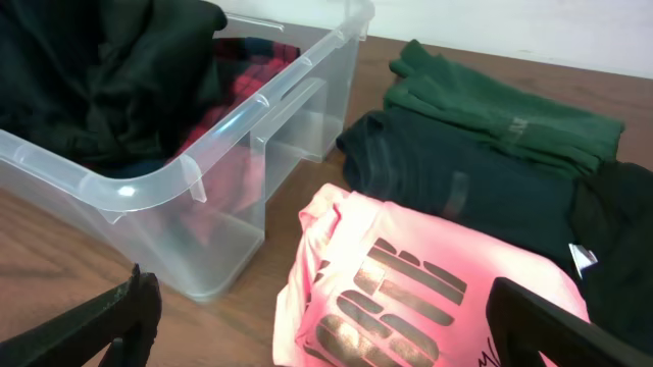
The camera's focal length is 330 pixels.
dist the surface at (420, 80) to the pink printed shirt at (408, 285) (cm): 25.2
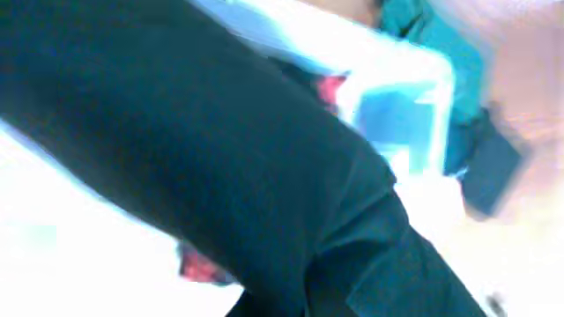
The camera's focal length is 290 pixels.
dist the surface at (478, 237) to the surface at (457, 165) (cm): 17.8
